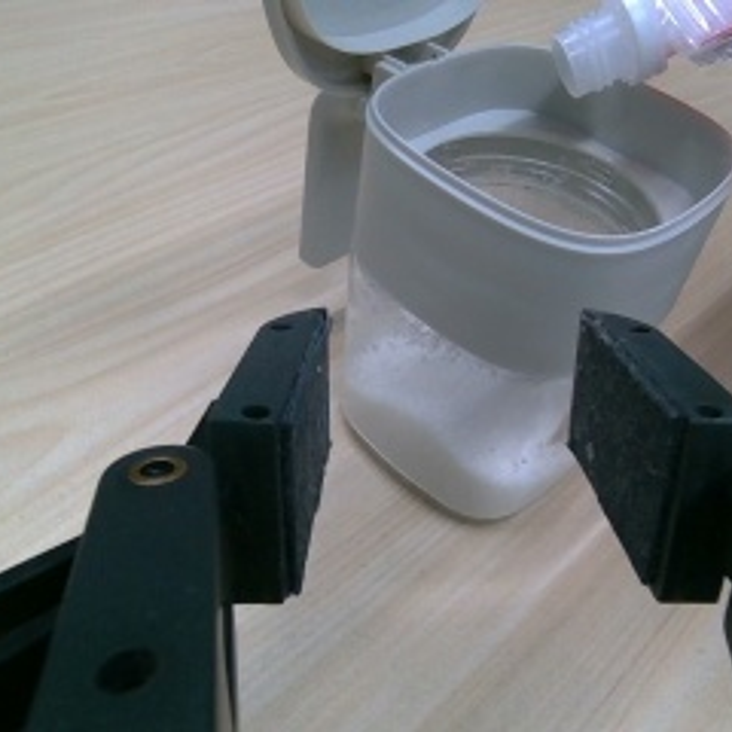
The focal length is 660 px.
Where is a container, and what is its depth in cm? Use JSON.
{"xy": [535, 236], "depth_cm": 11.9}
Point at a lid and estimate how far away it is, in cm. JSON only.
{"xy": [333, 35], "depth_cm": 15.0}
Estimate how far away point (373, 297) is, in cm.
16.0
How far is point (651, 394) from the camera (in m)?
0.084
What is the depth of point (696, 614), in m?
0.184
